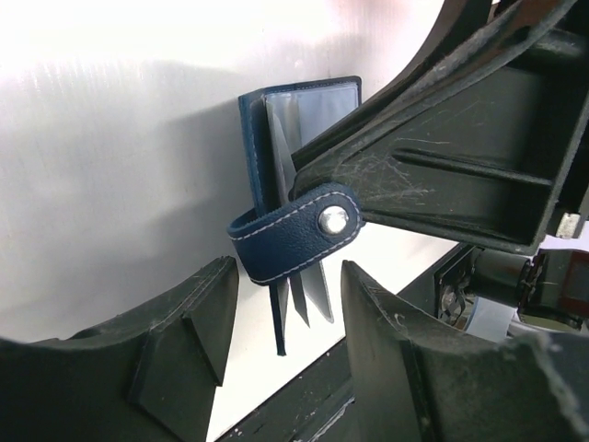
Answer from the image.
Which of the surface at [449, 171] and the surface at [282, 357] is at the front, depth-wise?
=> surface at [449, 171]
Is the camera closer to the surface at [578, 109] than to the surface at [458, 327]?
=> Yes
What's the camera depth reading for the surface at [386, 366] (centimeters)? Number only.
=> 6.7
I want to know how far the surface at [282, 357] is from the surface at [578, 109]. Report lengths in centimeters. Number only.
=> 20.3
